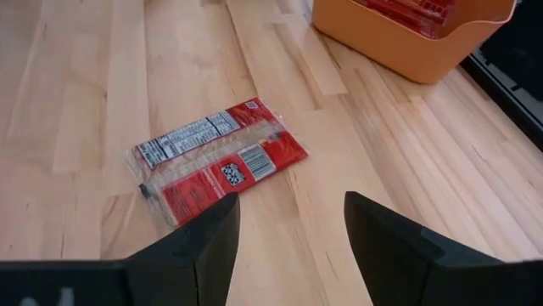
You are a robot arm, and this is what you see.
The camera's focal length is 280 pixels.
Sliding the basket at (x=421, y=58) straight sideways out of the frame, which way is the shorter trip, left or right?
Right
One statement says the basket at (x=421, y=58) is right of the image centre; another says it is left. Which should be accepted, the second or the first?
The first
